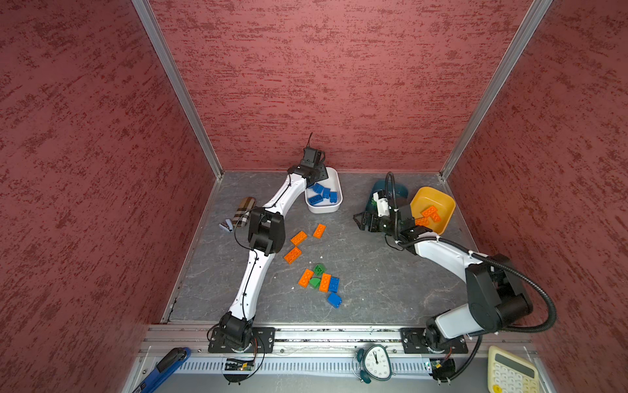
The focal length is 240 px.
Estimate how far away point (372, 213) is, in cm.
80.6
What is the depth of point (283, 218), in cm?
66.0
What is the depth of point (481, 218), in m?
0.999
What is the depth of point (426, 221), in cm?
102.2
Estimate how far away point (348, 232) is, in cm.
102.0
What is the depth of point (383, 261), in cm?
93.8
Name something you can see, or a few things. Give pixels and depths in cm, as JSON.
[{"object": "yellow calculator", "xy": [508, 372], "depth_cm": 68.8}, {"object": "plaid brown cylinder", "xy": [249, 203], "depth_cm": 106.9}, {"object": "green lego", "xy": [314, 282], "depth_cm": 85.5}, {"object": "green lego", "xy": [319, 269], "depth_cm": 88.7}]
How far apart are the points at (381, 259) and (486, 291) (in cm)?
50.8
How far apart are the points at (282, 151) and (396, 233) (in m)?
0.715
